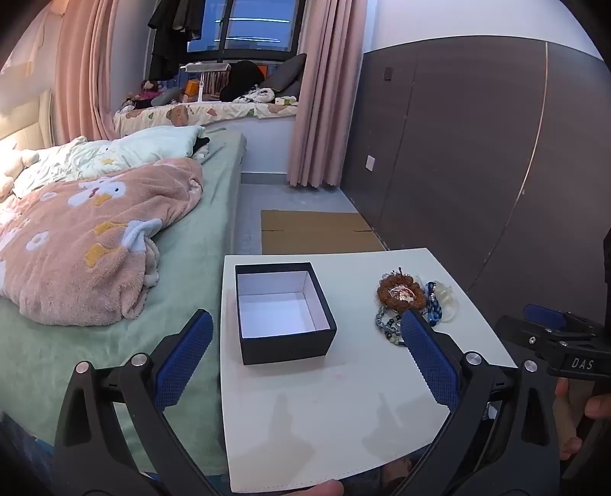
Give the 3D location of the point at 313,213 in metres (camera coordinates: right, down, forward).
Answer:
(0.051, -0.210, 1.558)

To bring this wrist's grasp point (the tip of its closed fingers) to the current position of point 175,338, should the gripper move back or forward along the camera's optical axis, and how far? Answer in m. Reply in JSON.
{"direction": "back", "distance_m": 0.057}

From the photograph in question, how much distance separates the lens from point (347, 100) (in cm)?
147.4

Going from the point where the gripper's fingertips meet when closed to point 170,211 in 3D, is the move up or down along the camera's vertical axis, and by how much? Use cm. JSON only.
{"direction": "up", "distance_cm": 11.1}

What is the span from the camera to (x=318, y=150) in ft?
5.408

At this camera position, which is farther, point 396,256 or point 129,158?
point 129,158

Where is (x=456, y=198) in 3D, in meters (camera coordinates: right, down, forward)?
(0.600, -0.185, 0.787)

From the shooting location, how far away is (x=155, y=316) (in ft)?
0.908

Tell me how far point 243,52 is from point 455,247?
8.734ft

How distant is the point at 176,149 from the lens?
713 millimetres

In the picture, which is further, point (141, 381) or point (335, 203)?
point (335, 203)

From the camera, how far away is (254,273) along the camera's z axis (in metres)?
0.315

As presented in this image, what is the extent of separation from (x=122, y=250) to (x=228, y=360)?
0.231m

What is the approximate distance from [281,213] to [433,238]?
948mm

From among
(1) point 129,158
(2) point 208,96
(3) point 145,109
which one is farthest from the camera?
(2) point 208,96

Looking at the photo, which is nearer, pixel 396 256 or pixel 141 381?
pixel 141 381

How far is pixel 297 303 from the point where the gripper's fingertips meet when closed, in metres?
0.217

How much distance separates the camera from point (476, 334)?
307 mm

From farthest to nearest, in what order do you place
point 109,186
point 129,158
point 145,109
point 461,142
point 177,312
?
point 145,109, point 461,142, point 129,158, point 109,186, point 177,312

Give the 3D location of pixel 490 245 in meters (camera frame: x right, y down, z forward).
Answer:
(0.640, 0.002, 0.630)

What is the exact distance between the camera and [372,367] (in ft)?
0.874

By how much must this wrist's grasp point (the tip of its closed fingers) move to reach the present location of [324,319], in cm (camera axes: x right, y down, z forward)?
(2.2, 5.4, 13.9)

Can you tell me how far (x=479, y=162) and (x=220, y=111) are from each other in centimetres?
165.4

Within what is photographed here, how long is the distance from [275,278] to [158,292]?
19.3 cm

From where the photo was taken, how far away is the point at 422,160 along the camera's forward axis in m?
0.971

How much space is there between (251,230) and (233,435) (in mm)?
1189

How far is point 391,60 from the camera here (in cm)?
105.8
